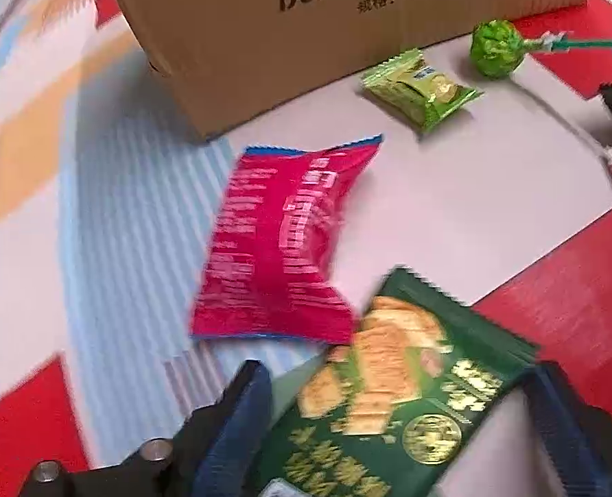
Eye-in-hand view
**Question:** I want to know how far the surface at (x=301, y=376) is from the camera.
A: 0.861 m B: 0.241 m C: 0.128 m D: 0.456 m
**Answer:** C: 0.128 m

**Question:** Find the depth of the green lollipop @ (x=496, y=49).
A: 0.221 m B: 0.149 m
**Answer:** B: 0.149 m

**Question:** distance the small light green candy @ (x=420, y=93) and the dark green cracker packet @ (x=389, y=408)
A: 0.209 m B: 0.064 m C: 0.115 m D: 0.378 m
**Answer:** C: 0.115 m

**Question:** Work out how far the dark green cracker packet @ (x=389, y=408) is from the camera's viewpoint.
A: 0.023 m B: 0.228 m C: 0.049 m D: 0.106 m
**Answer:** D: 0.106 m

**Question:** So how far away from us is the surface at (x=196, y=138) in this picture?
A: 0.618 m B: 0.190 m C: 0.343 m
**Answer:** B: 0.190 m

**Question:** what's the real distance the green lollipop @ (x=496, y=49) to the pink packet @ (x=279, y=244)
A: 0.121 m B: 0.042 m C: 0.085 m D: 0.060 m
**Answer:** A: 0.121 m

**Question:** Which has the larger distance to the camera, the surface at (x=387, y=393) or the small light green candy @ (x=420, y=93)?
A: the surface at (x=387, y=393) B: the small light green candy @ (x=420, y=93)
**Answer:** B: the small light green candy @ (x=420, y=93)

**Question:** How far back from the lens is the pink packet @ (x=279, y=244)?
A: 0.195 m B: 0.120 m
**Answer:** B: 0.120 m

